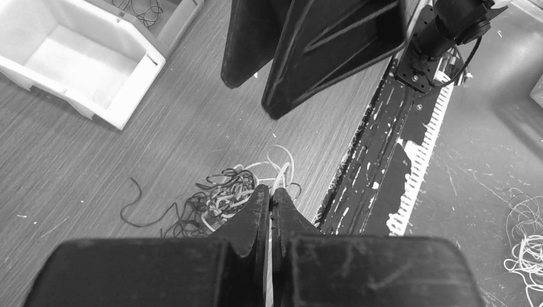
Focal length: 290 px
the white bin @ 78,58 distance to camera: 0.418 meters
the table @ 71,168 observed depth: 0.380 meters
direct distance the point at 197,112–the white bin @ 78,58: 0.187 meters
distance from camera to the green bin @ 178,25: 0.423 meters
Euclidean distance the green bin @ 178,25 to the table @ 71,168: 0.249 meters
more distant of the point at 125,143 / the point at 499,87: the point at 499,87
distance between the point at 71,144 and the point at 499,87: 0.766 meters
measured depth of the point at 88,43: 0.426 meters
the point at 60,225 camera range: 0.361 meters
